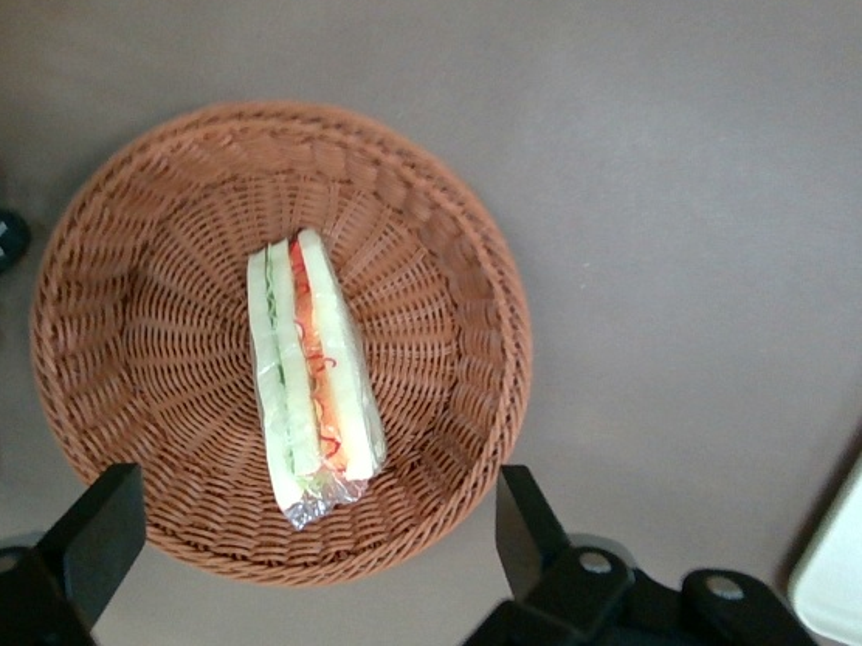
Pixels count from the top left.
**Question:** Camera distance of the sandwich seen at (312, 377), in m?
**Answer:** 0.304 metres.

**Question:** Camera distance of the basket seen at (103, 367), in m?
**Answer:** 0.384 metres.

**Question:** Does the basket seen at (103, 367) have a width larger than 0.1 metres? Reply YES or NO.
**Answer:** YES.

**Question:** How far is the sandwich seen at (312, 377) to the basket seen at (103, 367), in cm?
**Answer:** 16.4 centimetres.

